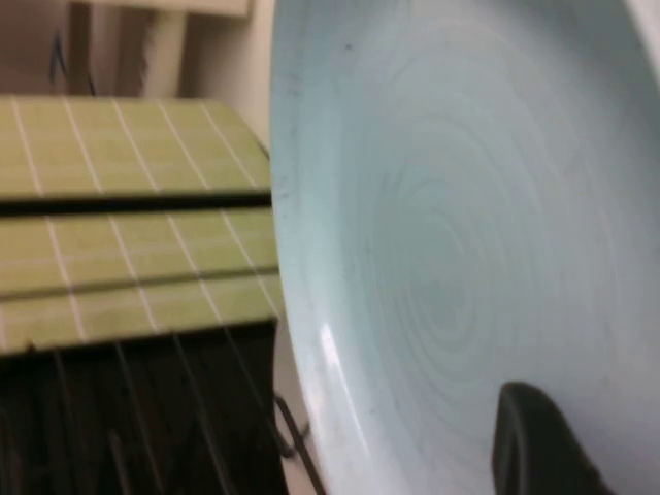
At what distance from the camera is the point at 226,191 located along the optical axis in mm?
437

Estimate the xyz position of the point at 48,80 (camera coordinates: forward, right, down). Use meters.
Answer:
(1.364, -0.602, -0.390)

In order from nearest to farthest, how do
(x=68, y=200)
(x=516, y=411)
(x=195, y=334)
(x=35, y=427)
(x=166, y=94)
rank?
(x=516, y=411) → (x=35, y=427) → (x=195, y=334) → (x=68, y=200) → (x=166, y=94)

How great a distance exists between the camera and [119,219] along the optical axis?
15.56 inches

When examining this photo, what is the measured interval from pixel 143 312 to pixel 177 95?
17.69 inches

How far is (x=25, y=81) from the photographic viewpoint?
1.338 metres

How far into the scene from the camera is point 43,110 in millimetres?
457

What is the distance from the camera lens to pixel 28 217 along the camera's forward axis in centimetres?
37.9

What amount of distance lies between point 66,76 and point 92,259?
998mm

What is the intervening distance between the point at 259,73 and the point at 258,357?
0.365 m

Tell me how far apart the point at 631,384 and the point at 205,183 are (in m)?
0.367

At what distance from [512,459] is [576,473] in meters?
0.018

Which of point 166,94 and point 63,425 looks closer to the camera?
point 63,425

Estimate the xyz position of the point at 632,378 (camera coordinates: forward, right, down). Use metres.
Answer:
(0.103, 0.050, 0.019)

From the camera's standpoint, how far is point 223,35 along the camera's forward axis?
67.0 cm

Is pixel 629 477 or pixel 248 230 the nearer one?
pixel 629 477

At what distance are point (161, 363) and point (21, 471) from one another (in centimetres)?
8.0

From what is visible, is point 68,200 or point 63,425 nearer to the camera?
point 63,425

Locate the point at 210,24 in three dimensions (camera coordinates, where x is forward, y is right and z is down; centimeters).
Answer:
(68.6, -12.7, -25.8)

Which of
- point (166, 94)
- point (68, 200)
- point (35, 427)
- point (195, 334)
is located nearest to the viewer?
point (35, 427)

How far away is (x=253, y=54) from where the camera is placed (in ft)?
2.033

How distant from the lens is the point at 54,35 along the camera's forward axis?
128.9cm

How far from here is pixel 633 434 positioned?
109mm
